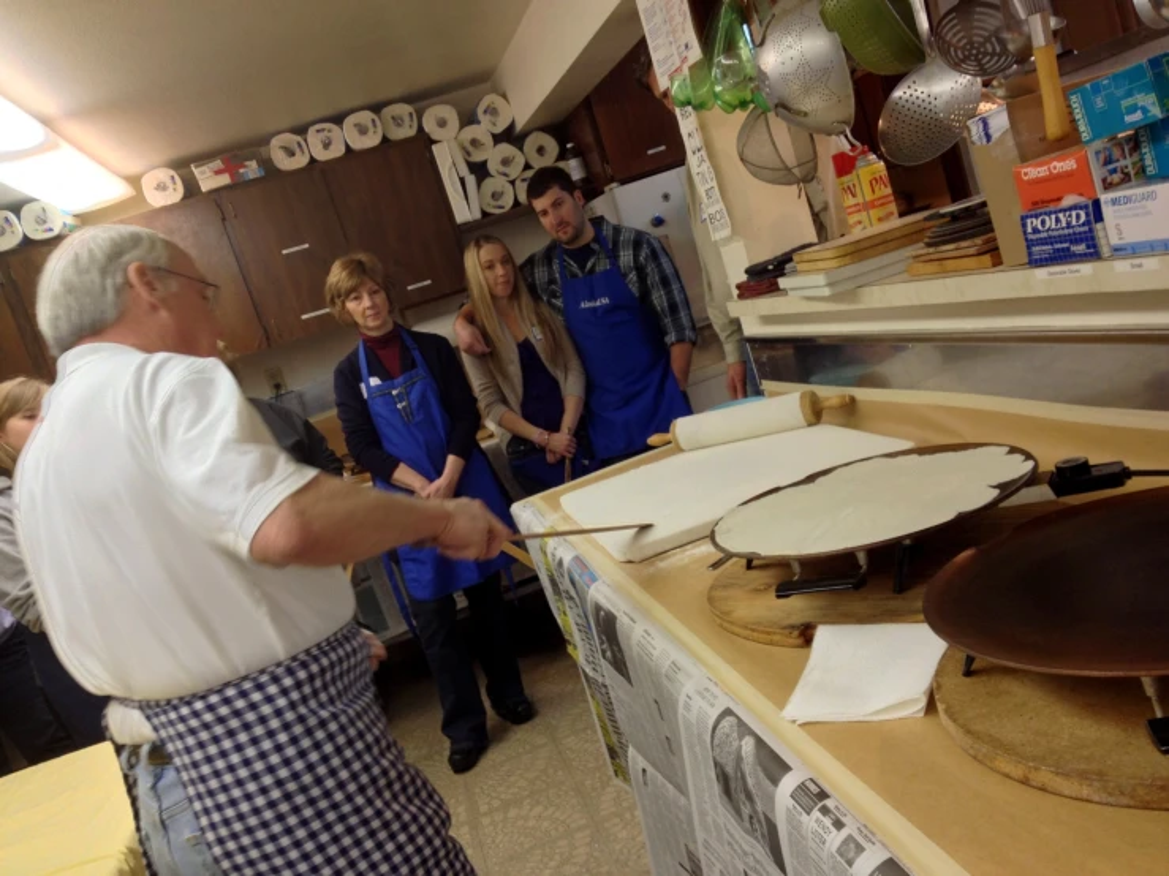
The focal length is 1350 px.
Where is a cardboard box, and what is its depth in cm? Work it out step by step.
Position in the image: (1002, 192)
Endpoints: (995, 128), (1014, 266)
Apparent size = sqrt((1014 - 995)**2 + (266 - 128)**2) = 139 px
Actual size ~ 20.8 cm
Distance = focal length * actual size / apparent size = 1350 * 20.8 / 139 = 202.0 cm
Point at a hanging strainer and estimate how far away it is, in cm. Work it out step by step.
Position in the image: (771, 152)
Endpoints: (739, 128), (815, 177)
Apparent size = sqrt((815 - 739)**2 + (177 - 128)**2) = 90 px
Actual size ~ 19.2 cm
Distance = focal length * actual size / apparent size = 1350 * 19.2 / 90 = 288.0 cm
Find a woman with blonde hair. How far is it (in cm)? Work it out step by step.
Position in the image: (429, 462)
Endpoints: (363, 253), (486, 747)
Apparent size = sqrt((486 - 363)**2 + (747 - 253)**2) = 509 px
Actual size ~ 141.8 cm
Distance = focal length * actual size / apparent size = 1350 * 141.8 / 509 = 376.1 cm
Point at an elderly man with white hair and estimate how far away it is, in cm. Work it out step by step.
Position in the image: (215, 582)
Endpoints: (68, 241), (344, 872)
Apparent size = sqrt((344 - 68)**2 + (872 - 241)**2) = 689 px
Actual size ~ 102.2 cm
Distance = focal length * actual size / apparent size = 1350 * 102.2 / 689 = 200.2 cm
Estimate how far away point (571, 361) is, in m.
3.863
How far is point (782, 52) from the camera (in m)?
2.470
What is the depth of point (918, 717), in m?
1.484
